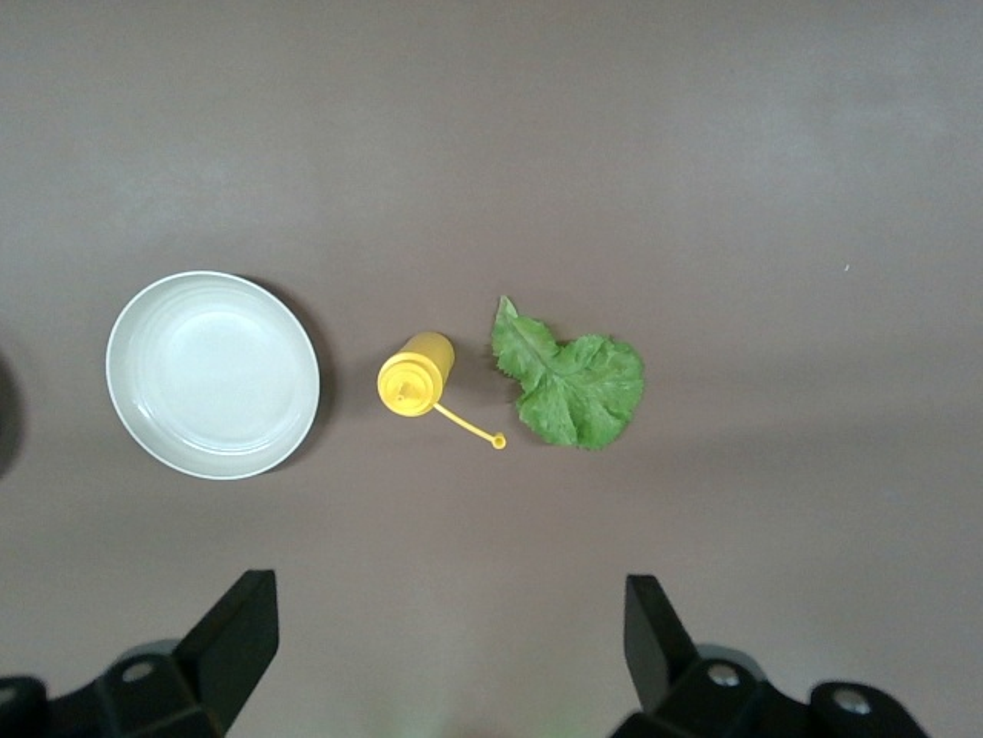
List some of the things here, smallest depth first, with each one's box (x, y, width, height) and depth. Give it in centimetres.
yellow squeeze bottle: [378, 332, 129, 118]; 42.1 cm
green lettuce leaf: [492, 297, 152, 152]; 56.0 cm
white plate: [106, 272, 213, 208]; 56.7 cm

